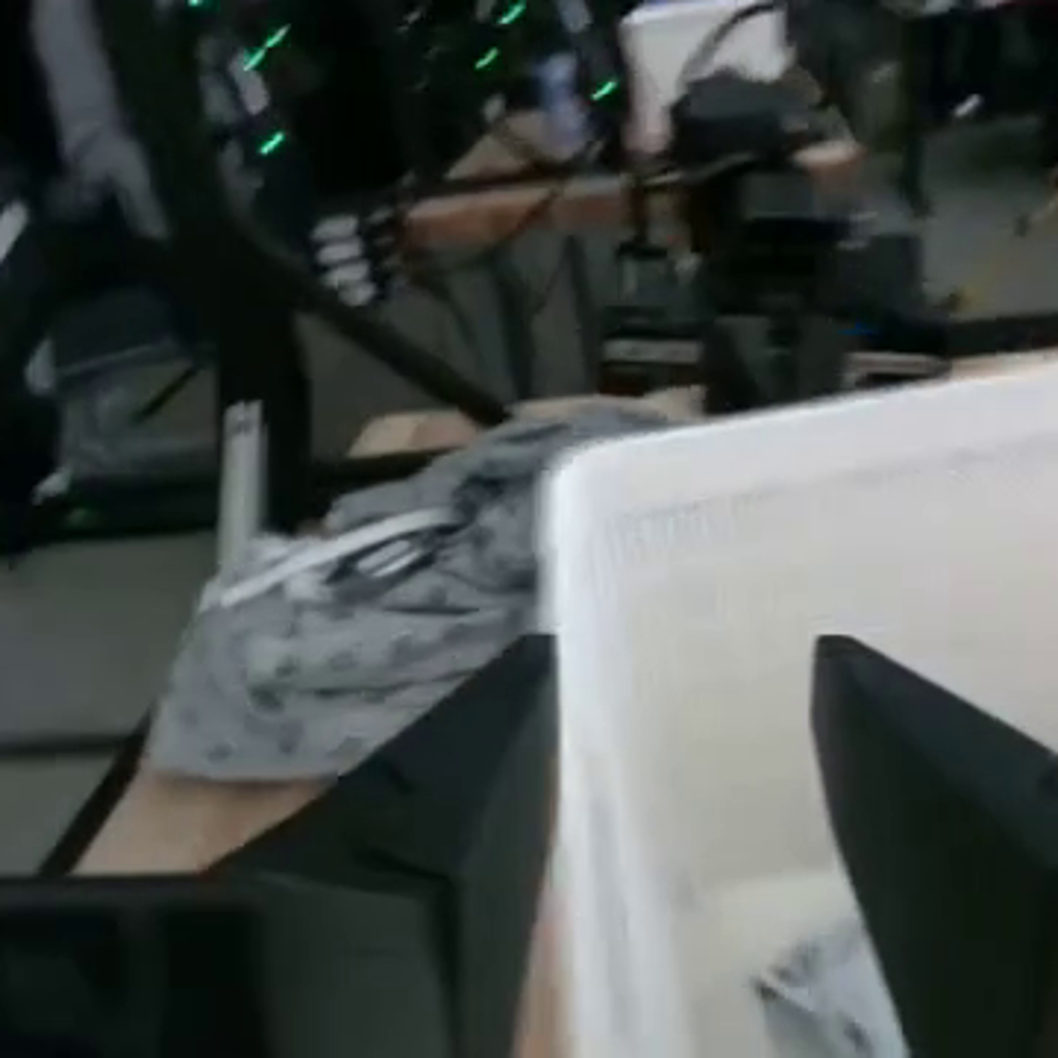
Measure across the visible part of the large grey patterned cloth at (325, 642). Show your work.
True size ≈ 32.9 cm
Endpoints: (157, 768), (637, 409)
Size in pixels = √((637 - 157)² + (768 - 409)²) = 599 px
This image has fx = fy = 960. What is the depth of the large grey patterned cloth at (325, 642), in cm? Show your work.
Depth = focal length · true size / size in pixels = 960 · 32.9 / 599 = 52.7 cm
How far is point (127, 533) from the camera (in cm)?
77.6
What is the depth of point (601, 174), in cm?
167.8
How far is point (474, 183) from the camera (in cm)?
174.8
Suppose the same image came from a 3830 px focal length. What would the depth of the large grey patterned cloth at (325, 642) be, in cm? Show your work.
Depth = focal length · true size / size in pixels = 3830 · 32.9 / 599 = 210.4 cm
